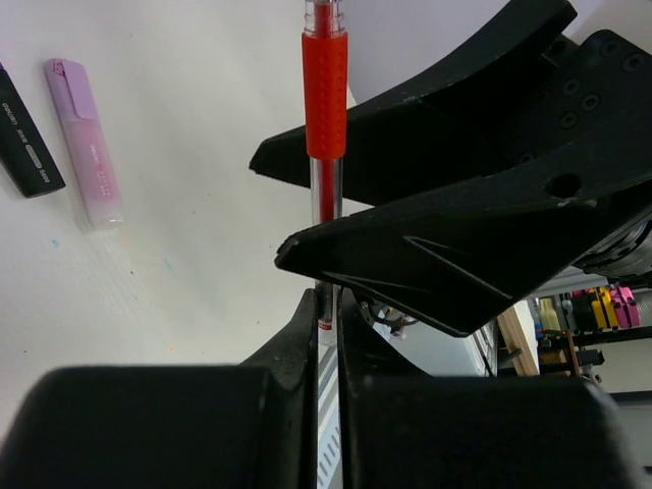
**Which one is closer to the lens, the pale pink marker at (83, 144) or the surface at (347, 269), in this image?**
The closer one is the surface at (347, 269).

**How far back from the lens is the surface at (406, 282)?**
5.2 inches or so.

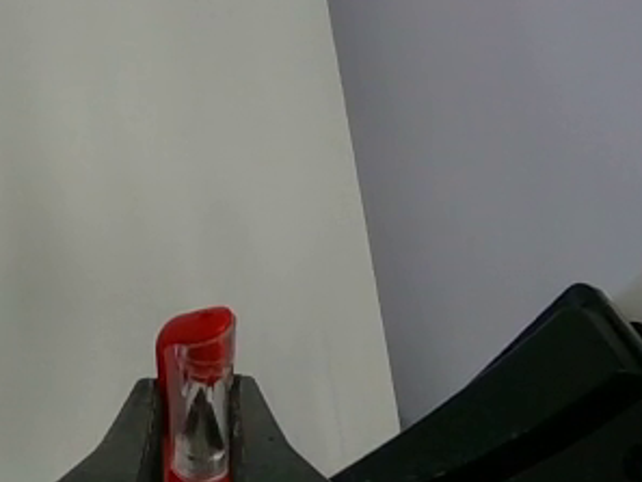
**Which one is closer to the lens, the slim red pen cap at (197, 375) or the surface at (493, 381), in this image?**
The closer one is the slim red pen cap at (197, 375).

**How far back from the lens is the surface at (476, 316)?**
32.6 inches or so.

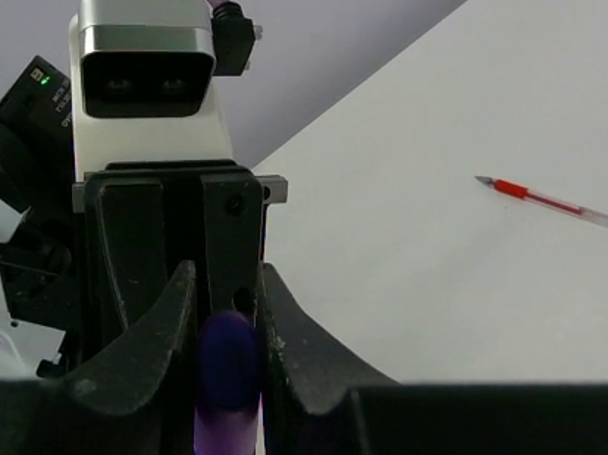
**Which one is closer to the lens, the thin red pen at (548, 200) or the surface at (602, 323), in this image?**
The closer one is the surface at (602, 323).

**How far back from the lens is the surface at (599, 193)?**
20.2 inches or so.

